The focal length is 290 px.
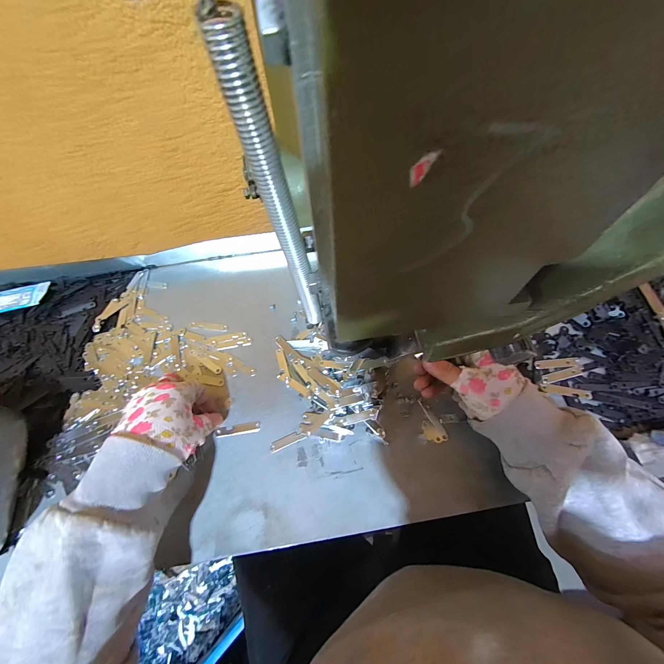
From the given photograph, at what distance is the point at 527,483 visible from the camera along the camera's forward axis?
262mm

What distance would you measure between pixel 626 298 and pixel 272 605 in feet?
2.112

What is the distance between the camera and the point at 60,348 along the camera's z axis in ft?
1.287

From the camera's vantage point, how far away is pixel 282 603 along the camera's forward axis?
0.399 metres

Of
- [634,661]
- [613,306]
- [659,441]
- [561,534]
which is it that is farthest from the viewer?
[613,306]

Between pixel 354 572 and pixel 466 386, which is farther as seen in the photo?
pixel 354 572

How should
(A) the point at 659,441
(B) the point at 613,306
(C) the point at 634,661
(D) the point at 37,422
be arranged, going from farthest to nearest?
(B) the point at 613,306 → (D) the point at 37,422 → (A) the point at 659,441 → (C) the point at 634,661

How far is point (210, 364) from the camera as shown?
381 mm

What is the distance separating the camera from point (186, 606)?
0.683 m

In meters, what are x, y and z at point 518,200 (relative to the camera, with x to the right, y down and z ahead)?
(0.067, -0.048, 0.104)

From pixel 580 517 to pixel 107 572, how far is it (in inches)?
15.07

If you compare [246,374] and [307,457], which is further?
[246,374]

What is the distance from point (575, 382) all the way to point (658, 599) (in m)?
0.199

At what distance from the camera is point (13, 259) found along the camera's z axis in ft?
3.925

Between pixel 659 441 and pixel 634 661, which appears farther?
pixel 659 441

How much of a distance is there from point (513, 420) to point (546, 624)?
5.95 inches

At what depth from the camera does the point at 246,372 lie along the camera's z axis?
378mm

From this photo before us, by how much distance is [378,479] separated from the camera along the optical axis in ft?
1.044

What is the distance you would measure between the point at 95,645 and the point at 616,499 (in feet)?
1.302

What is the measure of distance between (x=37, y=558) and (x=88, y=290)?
364mm

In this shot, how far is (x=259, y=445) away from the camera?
33.7 centimetres

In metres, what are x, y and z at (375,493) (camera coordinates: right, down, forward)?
(0.047, 0.176, 0.313)

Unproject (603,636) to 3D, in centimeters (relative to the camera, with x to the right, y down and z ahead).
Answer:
(19.7, 22.1, 20.8)
